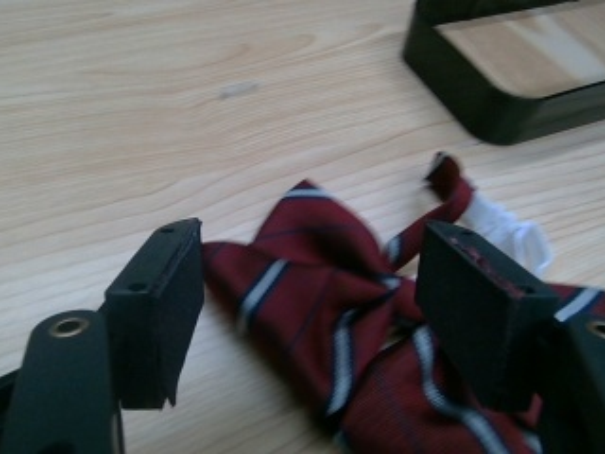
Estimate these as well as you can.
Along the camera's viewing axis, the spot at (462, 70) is 0.213 metres out.
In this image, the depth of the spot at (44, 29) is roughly 0.239 metres.
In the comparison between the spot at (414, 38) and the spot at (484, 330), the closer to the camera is the spot at (484, 330).
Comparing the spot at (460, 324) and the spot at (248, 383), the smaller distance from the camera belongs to the spot at (460, 324).
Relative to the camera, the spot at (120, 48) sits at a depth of 0.236 metres.
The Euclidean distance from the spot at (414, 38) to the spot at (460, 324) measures 0.201 metres.
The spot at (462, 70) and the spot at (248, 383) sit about 0.181 metres from each other.
